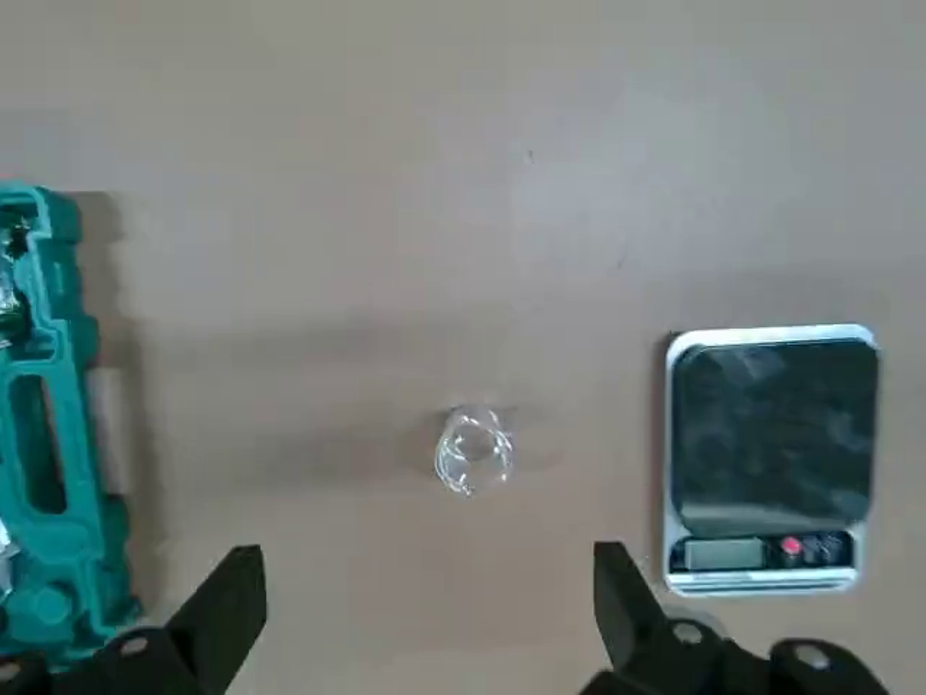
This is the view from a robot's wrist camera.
Of the cup at (473,451) and the scale at (770,456), the fingertips are closer to the cup.
